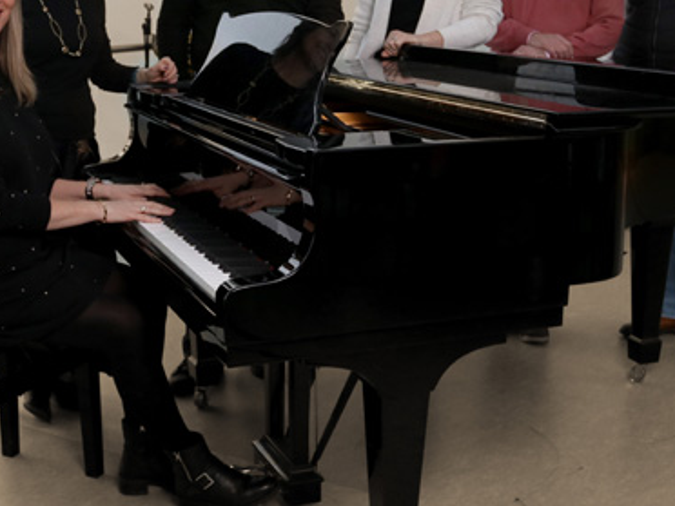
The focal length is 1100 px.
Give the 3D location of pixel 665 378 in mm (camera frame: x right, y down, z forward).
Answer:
(997, 380, 3444)

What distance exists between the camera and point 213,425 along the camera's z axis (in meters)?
3.03

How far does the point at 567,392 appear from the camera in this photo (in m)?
3.33

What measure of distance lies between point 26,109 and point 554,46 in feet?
6.08

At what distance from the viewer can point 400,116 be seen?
8.53 ft

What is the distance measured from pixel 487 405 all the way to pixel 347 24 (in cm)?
149

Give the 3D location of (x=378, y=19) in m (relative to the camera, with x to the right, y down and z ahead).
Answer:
(0.13, -0.75, 3.52)

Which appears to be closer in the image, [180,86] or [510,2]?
[180,86]

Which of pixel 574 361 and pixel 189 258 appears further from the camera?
pixel 574 361

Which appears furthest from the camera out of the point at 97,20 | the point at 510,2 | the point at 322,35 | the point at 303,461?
the point at 510,2

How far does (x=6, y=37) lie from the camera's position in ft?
7.79

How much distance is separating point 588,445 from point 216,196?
4.17ft

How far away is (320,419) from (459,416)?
15.6 inches

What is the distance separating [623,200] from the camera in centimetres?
221

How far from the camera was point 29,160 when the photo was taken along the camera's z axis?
2.40 metres

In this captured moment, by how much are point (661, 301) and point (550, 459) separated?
0.73 metres

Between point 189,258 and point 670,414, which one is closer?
point 189,258

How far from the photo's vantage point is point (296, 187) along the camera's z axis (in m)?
1.93

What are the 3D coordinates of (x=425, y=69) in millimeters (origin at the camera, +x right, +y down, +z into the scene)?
(254, -532, 3184)

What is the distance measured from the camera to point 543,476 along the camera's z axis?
2774mm

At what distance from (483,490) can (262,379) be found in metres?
0.90

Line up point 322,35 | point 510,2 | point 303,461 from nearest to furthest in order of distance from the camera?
1. point 322,35
2. point 303,461
3. point 510,2

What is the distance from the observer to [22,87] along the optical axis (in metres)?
2.40
